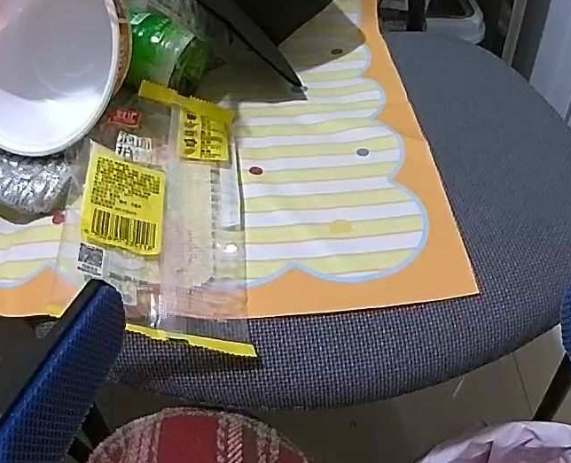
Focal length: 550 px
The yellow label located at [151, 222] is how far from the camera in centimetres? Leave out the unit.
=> 31.8
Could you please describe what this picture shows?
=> The picture shows a grey table partly covered by an orange-bordered mat with yellow and white stripes, on which lie a clear plastic packet with yellow labels, a white round container and a green bottle-like item.
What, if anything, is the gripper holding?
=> The gripper does not appear to be holding anything.
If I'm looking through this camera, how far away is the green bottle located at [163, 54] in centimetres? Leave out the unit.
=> 39.5
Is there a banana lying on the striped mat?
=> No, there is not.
